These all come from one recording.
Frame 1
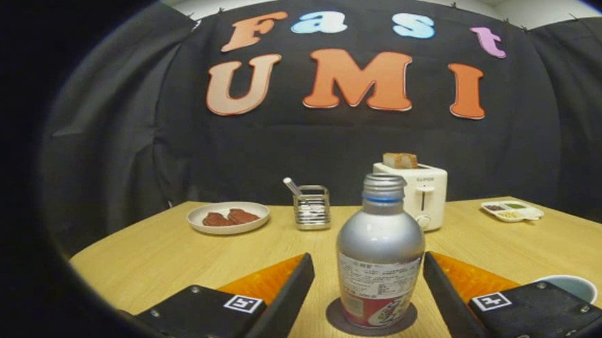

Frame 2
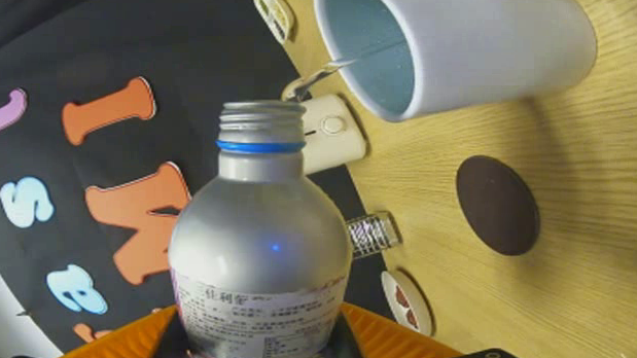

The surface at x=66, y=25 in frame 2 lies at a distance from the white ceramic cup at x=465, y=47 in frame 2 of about 40.5 inches.
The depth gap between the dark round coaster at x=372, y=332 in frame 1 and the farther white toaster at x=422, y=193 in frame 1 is 9.5 inches.
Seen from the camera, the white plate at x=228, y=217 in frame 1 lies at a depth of 21.6 inches.
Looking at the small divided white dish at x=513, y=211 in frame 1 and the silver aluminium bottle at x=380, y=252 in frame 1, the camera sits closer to the silver aluminium bottle.
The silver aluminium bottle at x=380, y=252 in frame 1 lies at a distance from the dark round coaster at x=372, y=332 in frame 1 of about 5.0 inches.
